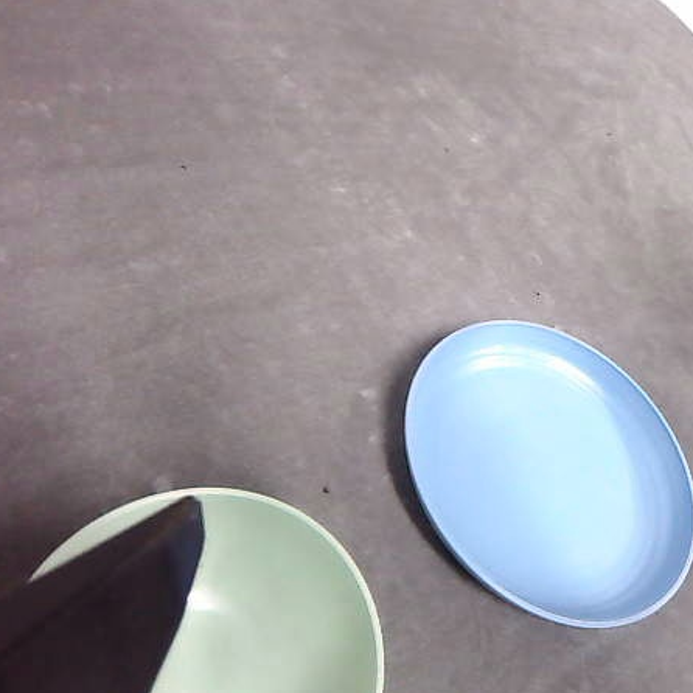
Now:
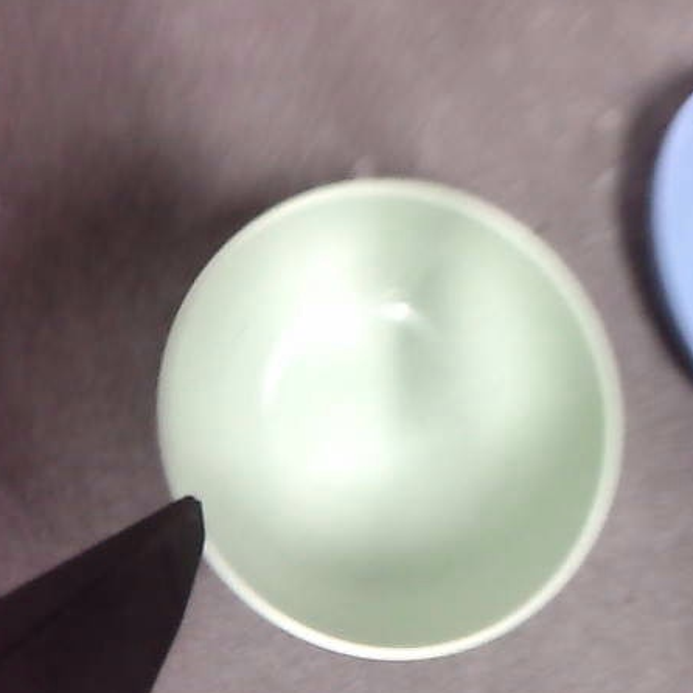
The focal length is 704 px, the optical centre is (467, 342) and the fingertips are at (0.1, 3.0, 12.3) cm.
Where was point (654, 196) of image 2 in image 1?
[408, 444]
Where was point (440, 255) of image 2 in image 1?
[229, 537]
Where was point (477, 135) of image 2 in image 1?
[259, 432]
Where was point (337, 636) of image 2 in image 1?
out of view
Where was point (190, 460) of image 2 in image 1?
out of view
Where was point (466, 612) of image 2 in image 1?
out of view
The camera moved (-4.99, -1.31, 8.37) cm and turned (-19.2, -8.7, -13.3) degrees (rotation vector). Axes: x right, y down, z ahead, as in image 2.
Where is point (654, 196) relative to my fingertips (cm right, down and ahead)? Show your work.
Same point in image 1: (408, 444)
Lens distortion: small
Without the rotation = (408, 444) rotated by (19.2, 8.7, 13.3) degrees = (521, 203)
Shift in x = 521 − 654 = -133 px
Pixels from centre = 521 − 467 = 54 px
Depth = (focal length × move right − pixels from centre × move ahead) / shift = (704 × (-4.99) − 54 × 8.37) / (-133) = (-3512.96 − 451.98) / (-133) = -3964.94 / (-133) = 29.8 cm
Right of the camera = (x − centre x) × depth / focal length = (654 − 467) × 29.8 / 704 = 7.9 cm
Down from the camera = (y − centre y) × depth / focal length = (196 − 342) × 29.8 / 704 = -6.2 cm
Offset = (right, down, depth) − fingertips = (7.9, -6.2, 29.8) − (0.1, 3.0, 12.3) = (7.8, -9.2, 17.5) cm
Between the fingers? no
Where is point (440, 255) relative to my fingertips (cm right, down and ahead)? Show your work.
Same point in image 1: (229, 537)
Lens distortion: small
Without the rotation = (229, 537) rotated by (19.2, 8.7, 13.3) degrees = (338, 251)
Shift in x = 338 − 440 = -102 px
Pixels from centre = 338 − 467 = -129 px
Depth = (focal length × move right − pixels from centre × move ahead) / shift = (704 × (-4.99) − (-129) × 8.37) / (-102) = (-3512.96 − (-1079.73)) / (-102) = -2433.23 / (-102) = 23.9 cm
Right of the camera = (x − centre x) × depth / focal length = (440 − 467) × 23.9 / 704 = -0.9 cm
Down from the camera = (y − centre y) × depth / focal length = (255 − 342) × 23.9 / 704 = -3.0 cm
Offset = (right, down, depth) − fingertips = (-0.9, -3.0, 23.9) − (0.1, 3.0, 12.3) = (-1.0, -6.0, 11.6) cm
Between the fingers? no
